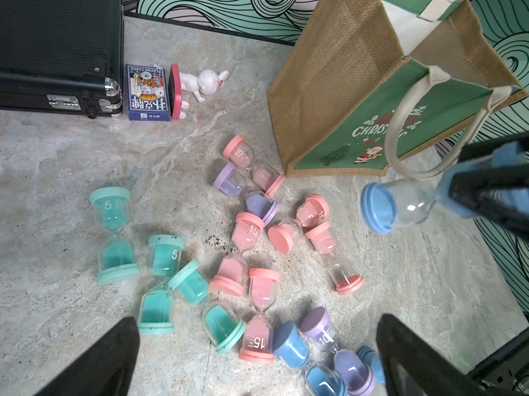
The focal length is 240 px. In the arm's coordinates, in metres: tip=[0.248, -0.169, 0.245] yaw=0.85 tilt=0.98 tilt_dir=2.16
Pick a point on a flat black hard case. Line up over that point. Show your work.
Flat black hard case: pixel (12, 37)
Spot straight below the gripper: (189, 317)
Gap right in the image ≈ -0.251 m
Gap up in the image ≈ 0.288 m
Image right, in the arm's axes = (cos(yaw), sin(yaw)) = (cos(0.85), sin(0.85)) = (0.660, 0.751)
Image up, in the arm's axes = (-sin(yaw), cos(yaw)) = (-0.751, 0.660)
Move = gap right * image right + gap up * image up = -0.251 * (0.660, 0.751) + 0.288 * (-0.751, 0.660) = (-0.382, 0.002) m
Target = tip + move = (0.248, -0.169) + (-0.382, 0.002) = (-0.134, -0.167) m
Length of the move = sqrt((-0.382)^2 + 0.002^2) = 0.382 m
Lined up before moving (within 0.02 m)? 0.382 >= 0.02, so no
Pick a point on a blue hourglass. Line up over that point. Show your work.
Blue hourglass: pixel (397, 207)
Spot straight below the gripper: (189, 317)
Gap right in the image ≈ 0.140 m
Gap up in the image ≈ 0.078 m
Image right, in the arm's axes = (cos(yaw), sin(yaw)) = (cos(0.85), sin(0.85)) = (0.660, 0.751)
Image up, in the arm's axes = (-sin(yaw), cos(yaw)) = (-0.751, 0.660)
Move = gap right * image right + gap up * image up = 0.140 * (0.660, 0.751) + 0.078 * (-0.751, 0.660) = (0.034, 0.157) m
Target = tip + move = (0.248, -0.169) + (0.034, 0.157) = (0.282, -0.012) m
Length of the move = sqrt(0.034^2 + 0.157^2) = 0.161 m
Lined up before moving (within 0.02 m)? 0.161 >= 0.02, so no
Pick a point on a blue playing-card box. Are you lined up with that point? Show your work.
Blue playing-card box: pixel (147, 92)
Spot straight below the gripper: (189, 317)
Gap right in the image ≈ -0.102 m
Gap up in the image ≈ 0.296 m
Image right, in the arm's axes = (cos(yaw), sin(yaw)) = (cos(0.85), sin(0.85)) = (0.660, 0.751)
Image up, in the arm's axes = (-sin(yaw), cos(yaw)) = (-0.751, 0.660)
Move = gap right * image right + gap up * image up = -0.102 * (0.660, 0.751) + 0.296 * (-0.751, 0.660) = (-0.290, 0.119) m
Target = tip + move = (0.248, -0.169) + (-0.290, 0.119) = (-0.042, -0.050) m
Length of the move = sqrt((-0.290)^2 + 0.119^2) = 0.313 m
Lined up (within 0.02 m)? 0.313 >= 0.02, so no
